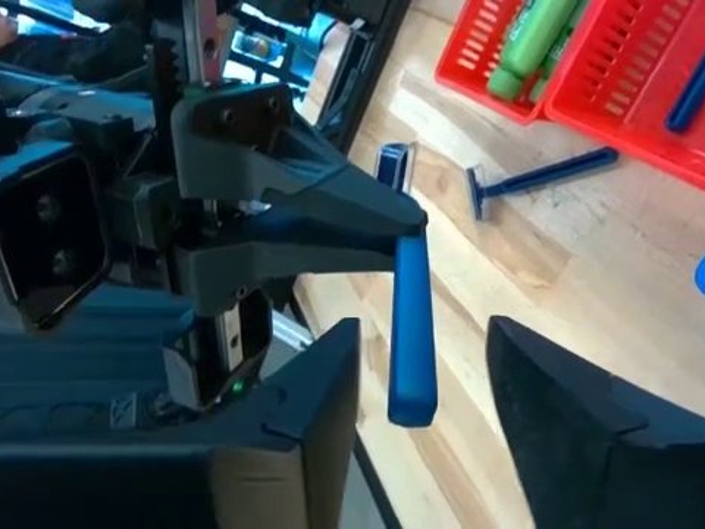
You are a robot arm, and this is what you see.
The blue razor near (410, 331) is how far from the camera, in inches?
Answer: 4.3 in.
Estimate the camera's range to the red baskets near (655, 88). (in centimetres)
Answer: The depth is 25.8 cm.
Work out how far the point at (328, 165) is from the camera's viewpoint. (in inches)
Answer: Roughly 6.5 in from the viewpoint.
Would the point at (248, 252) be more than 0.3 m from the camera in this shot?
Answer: no
